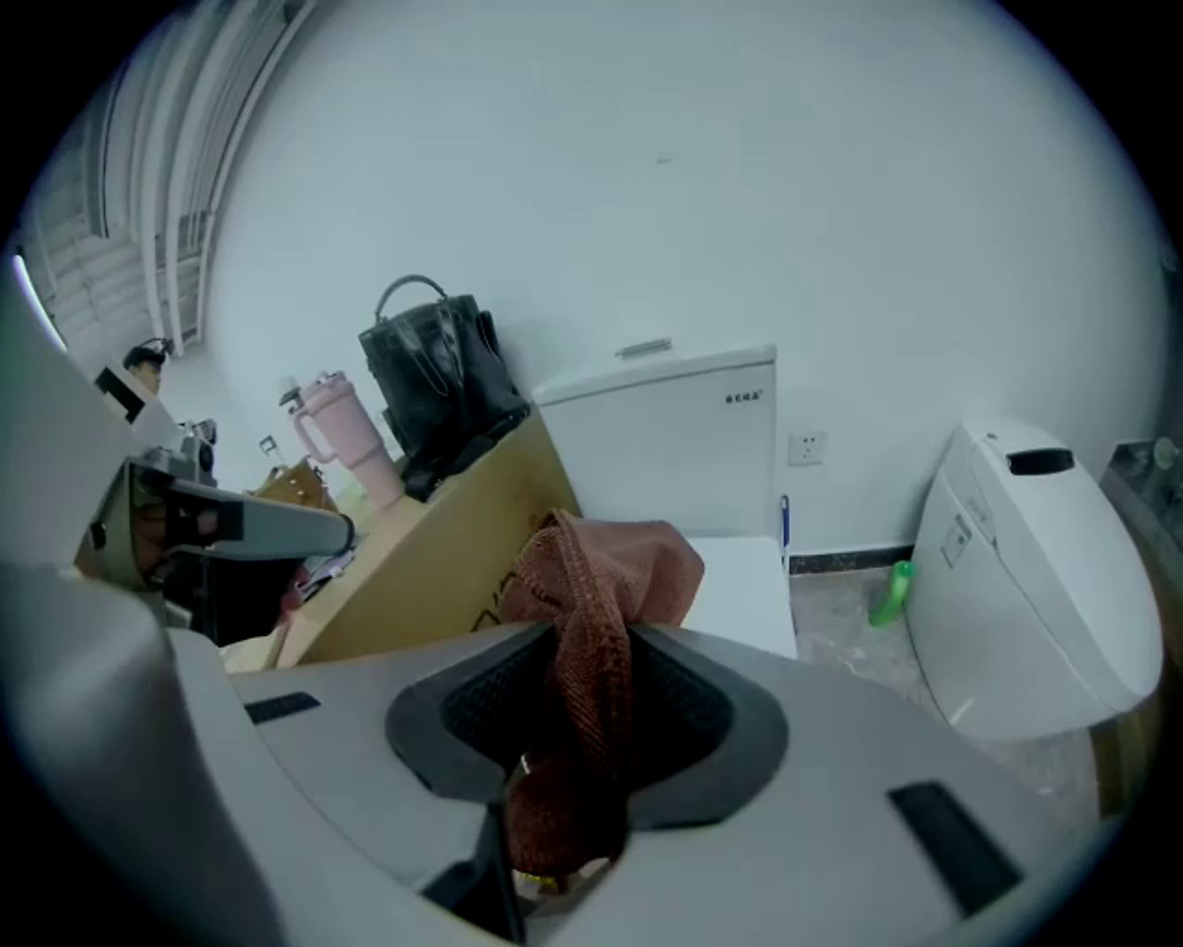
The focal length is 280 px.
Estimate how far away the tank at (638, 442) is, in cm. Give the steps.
Physical size ~ 33.8 cm
Edge pixels: (555, 443), (775, 441)
Size in the image = sqrt((775 - 555)**2 + (443 - 441)**2) = 220 px
Distance from the camera = focal length * physical size / size in the image = 280 * 33.8 / 220 = 43.0 cm
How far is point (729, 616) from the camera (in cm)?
33.0
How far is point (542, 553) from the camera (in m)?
0.117
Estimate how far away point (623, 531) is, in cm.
12.9
